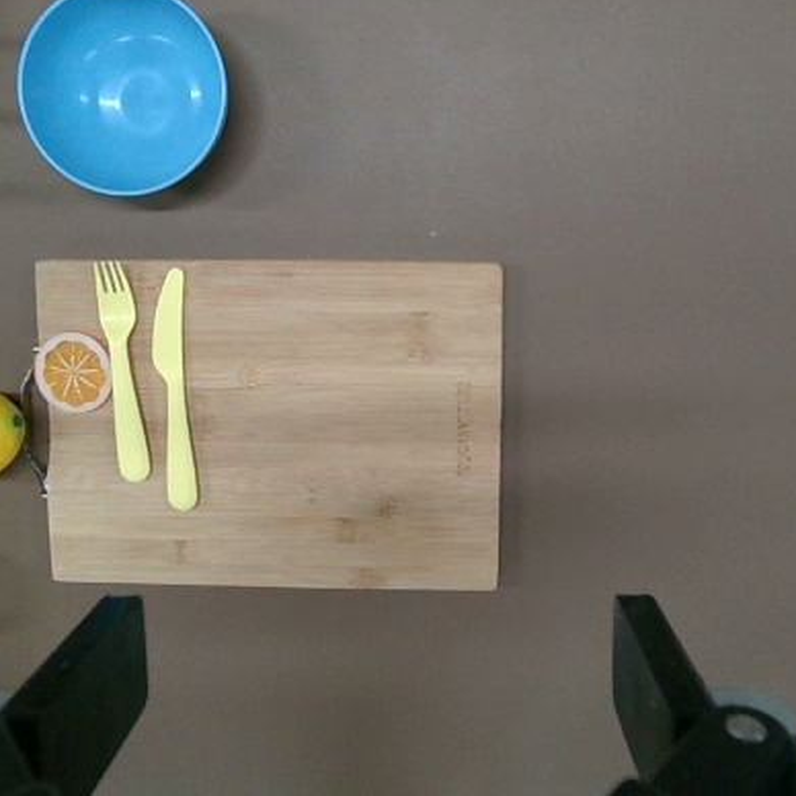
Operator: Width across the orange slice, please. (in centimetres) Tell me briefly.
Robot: To grasp the orange slice, the gripper must open about 5.4 cm.
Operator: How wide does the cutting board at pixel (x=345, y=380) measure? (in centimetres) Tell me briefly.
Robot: The estimated width of the cutting board at pixel (x=345, y=380) is 32.3 cm.
